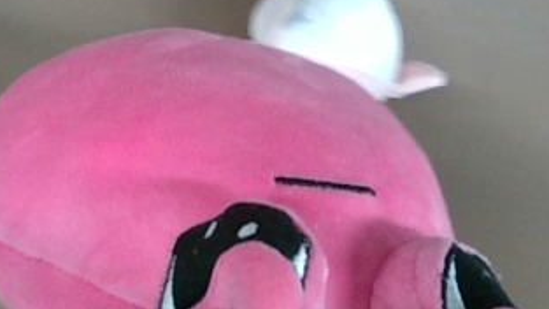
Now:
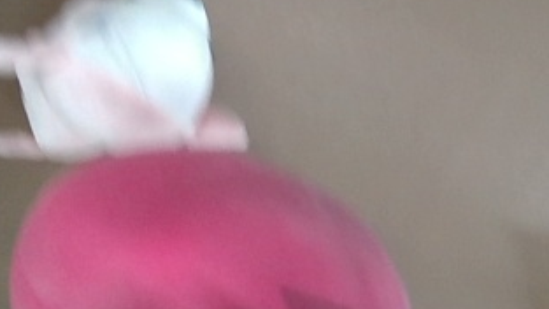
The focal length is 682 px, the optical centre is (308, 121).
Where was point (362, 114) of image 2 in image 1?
[534, 29]
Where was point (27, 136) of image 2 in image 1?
hidden
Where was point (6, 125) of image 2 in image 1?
hidden
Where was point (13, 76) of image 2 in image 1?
hidden
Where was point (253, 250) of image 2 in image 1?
moved
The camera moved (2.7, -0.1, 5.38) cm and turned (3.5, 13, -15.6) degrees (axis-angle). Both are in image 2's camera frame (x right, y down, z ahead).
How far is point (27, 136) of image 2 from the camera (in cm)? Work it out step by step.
Same point in image 1: hidden, so can't triangulate
Depth ~ 52.7 cm
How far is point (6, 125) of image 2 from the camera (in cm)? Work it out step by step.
Same point in image 1: hidden, so can't triangulate
Depth ~ 52.0 cm
